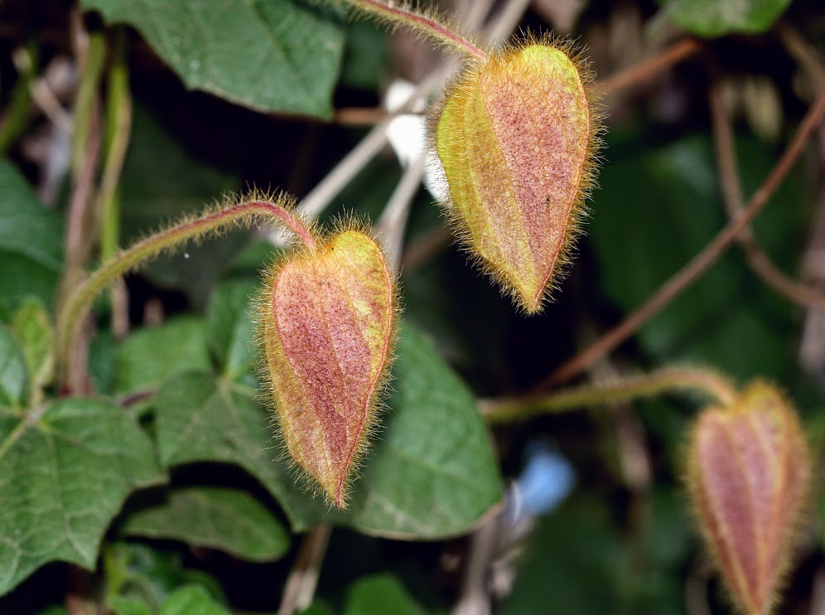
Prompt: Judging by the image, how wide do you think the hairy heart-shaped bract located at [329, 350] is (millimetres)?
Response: roughly 9 millimetres

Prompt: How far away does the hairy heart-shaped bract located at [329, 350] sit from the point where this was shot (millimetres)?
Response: The depth is 102 millimetres.

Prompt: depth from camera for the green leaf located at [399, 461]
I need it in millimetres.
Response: Approximately 119 millimetres.

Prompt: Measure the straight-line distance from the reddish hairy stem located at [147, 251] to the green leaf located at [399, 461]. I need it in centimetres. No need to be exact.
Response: Somewhere around 3 centimetres.

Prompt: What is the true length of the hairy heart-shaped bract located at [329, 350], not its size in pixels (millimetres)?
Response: Roughly 19 millimetres.

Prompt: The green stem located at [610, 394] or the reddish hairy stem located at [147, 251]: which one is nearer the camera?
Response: The reddish hairy stem is in front.

